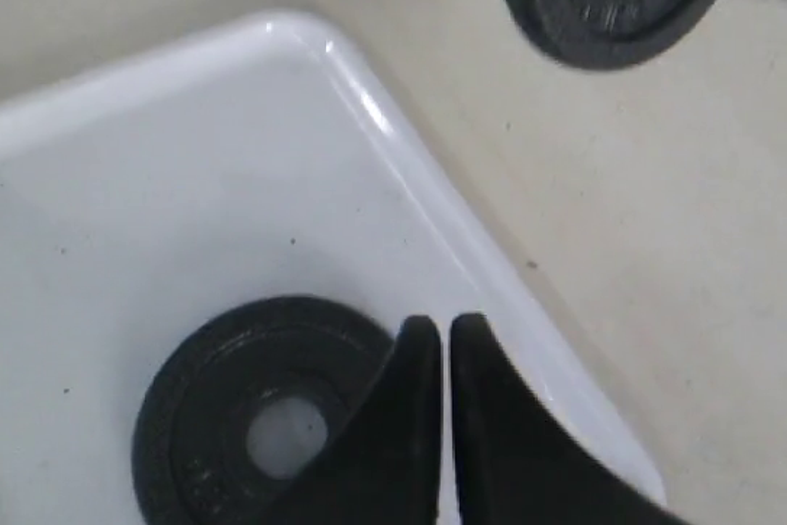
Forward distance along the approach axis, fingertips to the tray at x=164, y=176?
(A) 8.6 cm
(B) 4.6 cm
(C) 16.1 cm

C

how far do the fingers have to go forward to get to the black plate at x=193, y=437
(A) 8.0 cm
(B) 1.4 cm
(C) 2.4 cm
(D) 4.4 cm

A

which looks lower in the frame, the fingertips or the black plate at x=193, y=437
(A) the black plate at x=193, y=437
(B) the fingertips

A

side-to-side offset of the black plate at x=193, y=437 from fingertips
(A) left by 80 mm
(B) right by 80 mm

A

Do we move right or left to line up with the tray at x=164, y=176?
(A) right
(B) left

B

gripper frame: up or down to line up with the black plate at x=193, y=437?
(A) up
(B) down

B

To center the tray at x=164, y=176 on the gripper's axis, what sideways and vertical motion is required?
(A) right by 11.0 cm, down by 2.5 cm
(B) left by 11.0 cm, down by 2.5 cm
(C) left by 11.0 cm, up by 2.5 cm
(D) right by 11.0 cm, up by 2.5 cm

B

